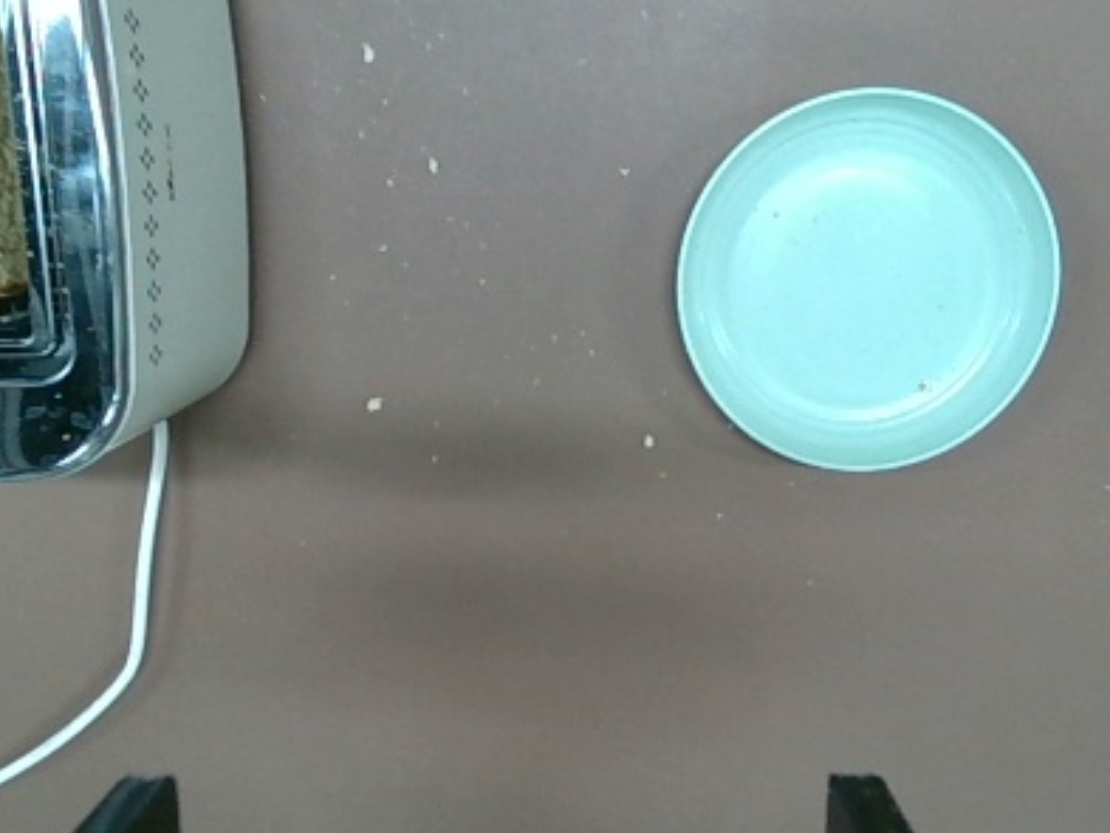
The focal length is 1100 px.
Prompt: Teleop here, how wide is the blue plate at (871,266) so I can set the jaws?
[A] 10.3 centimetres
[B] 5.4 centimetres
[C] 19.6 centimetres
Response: [C]

